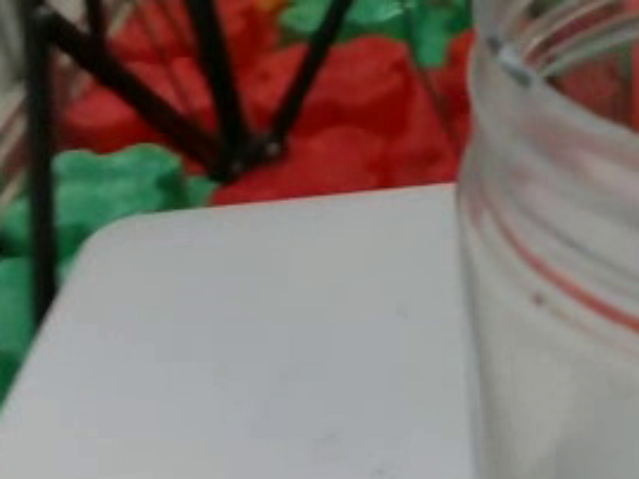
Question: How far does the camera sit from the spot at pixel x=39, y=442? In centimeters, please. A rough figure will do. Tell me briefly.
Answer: It's roughly 70cm from the lens.

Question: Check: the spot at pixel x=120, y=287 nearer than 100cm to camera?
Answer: yes

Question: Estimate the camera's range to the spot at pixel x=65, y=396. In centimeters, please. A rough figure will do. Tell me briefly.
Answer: About 73cm.

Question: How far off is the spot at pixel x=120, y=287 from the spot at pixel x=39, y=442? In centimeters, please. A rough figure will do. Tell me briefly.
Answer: Best guess: 14cm.

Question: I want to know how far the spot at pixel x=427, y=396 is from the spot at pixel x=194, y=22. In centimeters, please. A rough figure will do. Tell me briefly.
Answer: Looks like 40cm.

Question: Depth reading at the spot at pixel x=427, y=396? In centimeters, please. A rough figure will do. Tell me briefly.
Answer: The camera is 67cm from the spot at pixel x=427, y=396.

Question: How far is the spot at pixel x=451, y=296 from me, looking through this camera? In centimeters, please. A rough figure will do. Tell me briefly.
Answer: Around 73cm.

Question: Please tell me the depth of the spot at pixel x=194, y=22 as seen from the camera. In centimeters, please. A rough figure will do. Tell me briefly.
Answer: Roughly 97cm.

